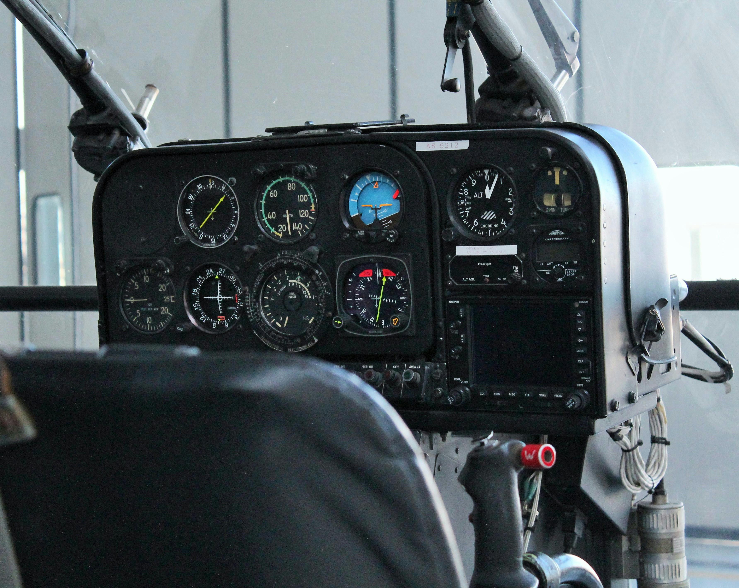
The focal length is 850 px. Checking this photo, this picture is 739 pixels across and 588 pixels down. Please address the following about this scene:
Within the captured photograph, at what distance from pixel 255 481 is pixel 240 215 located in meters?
1.53

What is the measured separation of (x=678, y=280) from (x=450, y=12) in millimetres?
893

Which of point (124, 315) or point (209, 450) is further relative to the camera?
point (124, 315)

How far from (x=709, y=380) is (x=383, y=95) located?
1.46m

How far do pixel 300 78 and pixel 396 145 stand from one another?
1308 millimetres

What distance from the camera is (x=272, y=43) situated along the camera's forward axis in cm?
318

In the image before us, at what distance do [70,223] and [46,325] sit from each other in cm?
47

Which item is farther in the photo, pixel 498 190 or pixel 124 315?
pixel 124 315

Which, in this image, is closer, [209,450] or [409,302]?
[209,450]

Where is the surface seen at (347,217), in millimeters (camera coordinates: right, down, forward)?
(-52, -183, 2023)

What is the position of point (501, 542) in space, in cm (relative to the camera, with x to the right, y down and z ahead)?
(18, 34, 115)

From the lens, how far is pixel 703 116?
261 cm

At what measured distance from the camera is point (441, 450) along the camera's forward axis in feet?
6.45

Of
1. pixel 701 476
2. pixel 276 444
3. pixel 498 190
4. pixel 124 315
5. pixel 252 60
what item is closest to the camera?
pixel 276 444

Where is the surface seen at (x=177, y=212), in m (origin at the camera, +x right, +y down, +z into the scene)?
(-0.49, -0.21, 2.16)

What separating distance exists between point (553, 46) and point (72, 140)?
209 cm

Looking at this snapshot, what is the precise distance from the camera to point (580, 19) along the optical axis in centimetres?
272

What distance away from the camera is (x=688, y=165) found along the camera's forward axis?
104 inches

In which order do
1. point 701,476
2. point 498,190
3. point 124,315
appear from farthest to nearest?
1. point 701,476
2. point 124,315
3. point 498,190

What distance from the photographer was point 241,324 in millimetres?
2125

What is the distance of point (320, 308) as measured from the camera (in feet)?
6.71

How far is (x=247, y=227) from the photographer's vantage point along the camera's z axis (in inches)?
82.8

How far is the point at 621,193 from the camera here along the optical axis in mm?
1876
